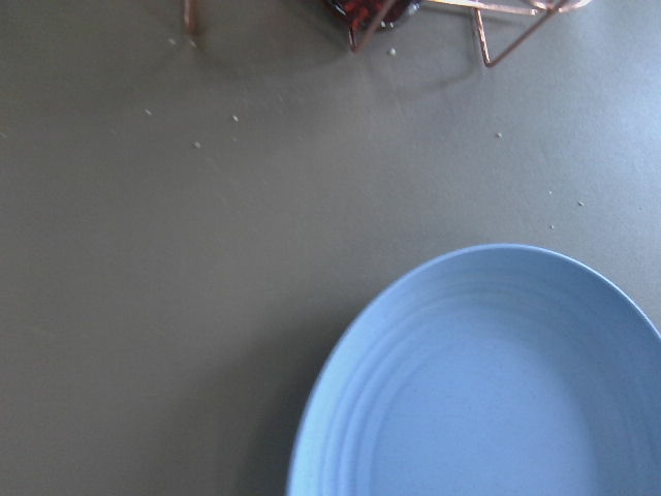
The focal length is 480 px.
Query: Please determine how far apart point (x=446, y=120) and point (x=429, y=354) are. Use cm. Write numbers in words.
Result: Fourteen centimetres.
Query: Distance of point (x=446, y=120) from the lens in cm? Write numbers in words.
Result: Twenty-eight centimetres.
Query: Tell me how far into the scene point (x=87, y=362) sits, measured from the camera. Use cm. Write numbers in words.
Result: Twenty centimetres.
